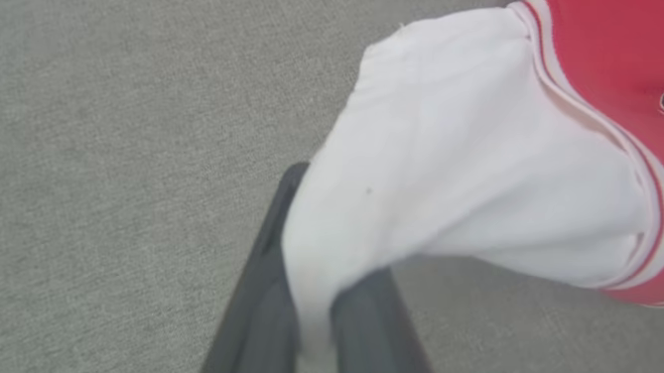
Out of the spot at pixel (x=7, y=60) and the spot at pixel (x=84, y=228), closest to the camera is the spot at pixel (x=84, y=228).
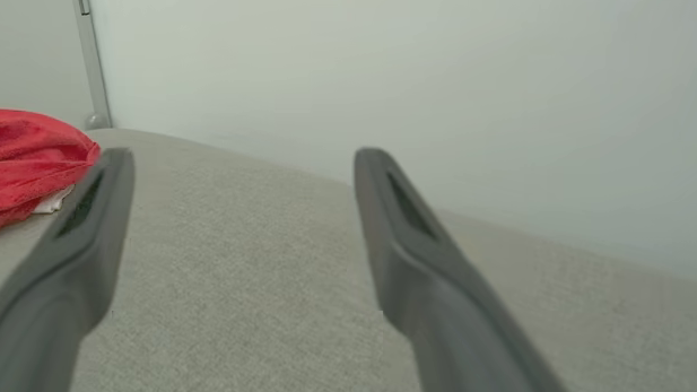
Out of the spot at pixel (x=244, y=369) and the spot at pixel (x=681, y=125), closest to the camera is the spot at pixel (x=244, y=369).
